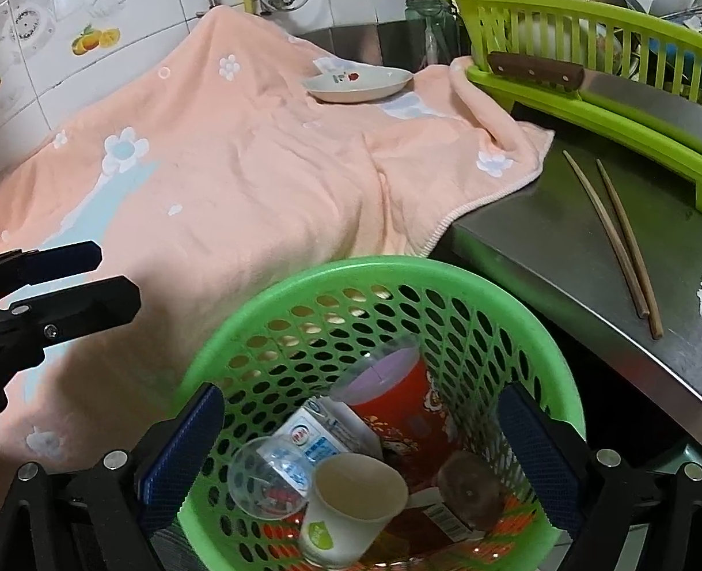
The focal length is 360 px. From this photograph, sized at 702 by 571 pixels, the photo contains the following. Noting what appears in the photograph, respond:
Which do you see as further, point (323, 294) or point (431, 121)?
point (431, 121)

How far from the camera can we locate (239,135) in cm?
47.2

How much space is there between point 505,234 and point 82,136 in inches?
27.32

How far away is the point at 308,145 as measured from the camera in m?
0.374

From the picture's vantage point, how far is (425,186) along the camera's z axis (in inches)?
11.38

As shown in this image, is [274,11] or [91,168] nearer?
[91,168]

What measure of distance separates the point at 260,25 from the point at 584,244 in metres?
0.630

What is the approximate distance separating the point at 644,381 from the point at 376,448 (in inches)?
8.69

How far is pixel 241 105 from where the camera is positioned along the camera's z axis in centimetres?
52.3

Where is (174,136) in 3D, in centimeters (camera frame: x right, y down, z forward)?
(-31.3, -26.3, 53.3)

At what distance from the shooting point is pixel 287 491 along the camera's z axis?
0.260 m

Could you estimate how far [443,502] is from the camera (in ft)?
0.641

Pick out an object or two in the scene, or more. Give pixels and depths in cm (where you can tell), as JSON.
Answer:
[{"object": "white paper cup", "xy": [348, 507], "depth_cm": 19.6}, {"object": "steel counter", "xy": [590, 265], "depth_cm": 20.8}, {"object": "green perforated basket", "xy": [268, 317], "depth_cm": 28.3}, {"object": "clear plastic lid", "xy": [262, 478]}, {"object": "peach towel", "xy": [222, 173], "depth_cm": 38.4}, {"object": "red cup", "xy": [394, 403], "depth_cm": 26.2}]

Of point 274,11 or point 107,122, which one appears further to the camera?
point 274,11

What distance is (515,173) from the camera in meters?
0.285

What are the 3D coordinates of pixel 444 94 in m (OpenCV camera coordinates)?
(0.141, -0.290, 0.470)

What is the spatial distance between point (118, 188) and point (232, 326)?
0.390m

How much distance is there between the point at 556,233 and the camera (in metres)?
0.237
